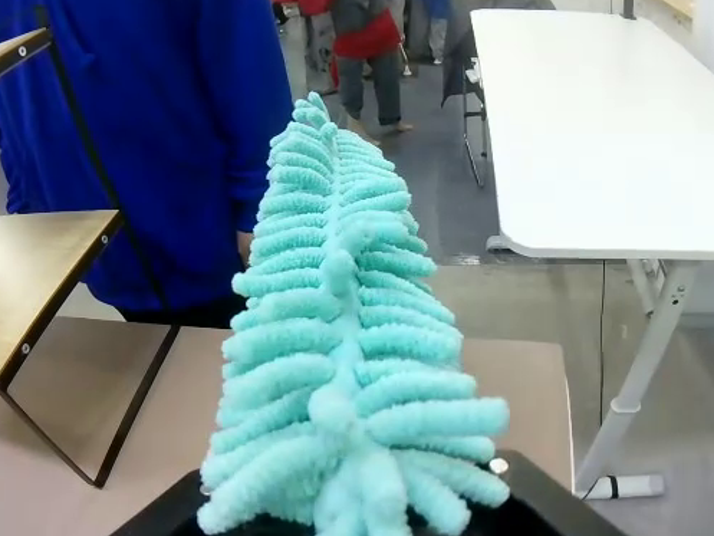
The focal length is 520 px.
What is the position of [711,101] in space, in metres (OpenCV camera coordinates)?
(0.715, -0.327, 0.824)

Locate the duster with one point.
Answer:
[335, 336]

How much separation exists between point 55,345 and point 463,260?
1446 millimetres

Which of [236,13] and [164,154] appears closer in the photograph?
[236,13]

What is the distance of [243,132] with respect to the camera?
1.819 feet

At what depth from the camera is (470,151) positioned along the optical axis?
7.636 ft

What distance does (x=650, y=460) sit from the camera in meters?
1.082

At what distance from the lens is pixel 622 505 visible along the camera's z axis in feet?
3.308

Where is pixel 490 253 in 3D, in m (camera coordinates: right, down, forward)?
(0.476, -0.050, 1.796)

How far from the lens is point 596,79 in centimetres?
92.6

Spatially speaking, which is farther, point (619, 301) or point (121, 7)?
point (619, 301)

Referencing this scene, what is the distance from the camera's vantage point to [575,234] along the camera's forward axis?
22.73 inches

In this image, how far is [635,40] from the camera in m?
1.116

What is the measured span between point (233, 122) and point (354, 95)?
1.976 meters

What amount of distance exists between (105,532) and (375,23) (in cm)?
220.2

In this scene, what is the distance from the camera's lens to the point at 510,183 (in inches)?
26.51

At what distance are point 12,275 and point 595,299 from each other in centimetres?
159.2
